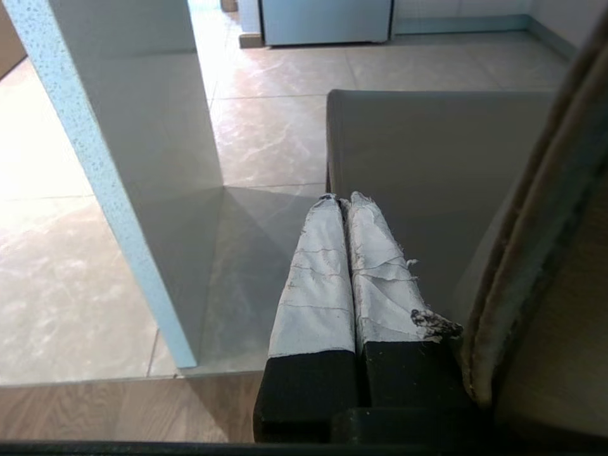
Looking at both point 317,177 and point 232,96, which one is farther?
point 232,96

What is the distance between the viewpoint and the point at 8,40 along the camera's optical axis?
198.2cm

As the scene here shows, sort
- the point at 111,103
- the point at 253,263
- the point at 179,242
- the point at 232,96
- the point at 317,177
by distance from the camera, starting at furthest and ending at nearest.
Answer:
1. the point at 232,96
2. the point at 317,177
3. the point at 253,263
4. the point at 179,242
5. the point at 111,103

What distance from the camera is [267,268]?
3.427ft

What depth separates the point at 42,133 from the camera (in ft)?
5.141

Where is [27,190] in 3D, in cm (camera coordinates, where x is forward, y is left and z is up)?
(131.2, 89.0, 12.2)

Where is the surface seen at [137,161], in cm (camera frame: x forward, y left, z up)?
(59.9, 24.3, 9.7)

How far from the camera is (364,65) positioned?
1.919 meters

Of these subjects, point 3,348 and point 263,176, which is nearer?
point 3,348

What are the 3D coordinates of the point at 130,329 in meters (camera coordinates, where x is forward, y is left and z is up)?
(0.925, 0.393, -0.230)

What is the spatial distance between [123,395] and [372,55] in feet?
5.980

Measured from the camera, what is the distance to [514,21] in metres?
2.166

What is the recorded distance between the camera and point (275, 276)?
1.025m

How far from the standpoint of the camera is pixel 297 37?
2.096 m

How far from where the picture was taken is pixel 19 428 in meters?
0.772

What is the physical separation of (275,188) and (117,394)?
71.1 cm

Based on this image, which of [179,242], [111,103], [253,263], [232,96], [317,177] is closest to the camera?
[111,103]

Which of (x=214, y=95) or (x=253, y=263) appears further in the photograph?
(x=214, y=95)

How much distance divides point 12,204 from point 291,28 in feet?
4.892

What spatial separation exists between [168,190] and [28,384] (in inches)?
20.33

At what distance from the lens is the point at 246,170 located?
53.13 inches

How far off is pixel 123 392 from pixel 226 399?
0.691 ft

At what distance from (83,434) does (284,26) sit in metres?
1.940
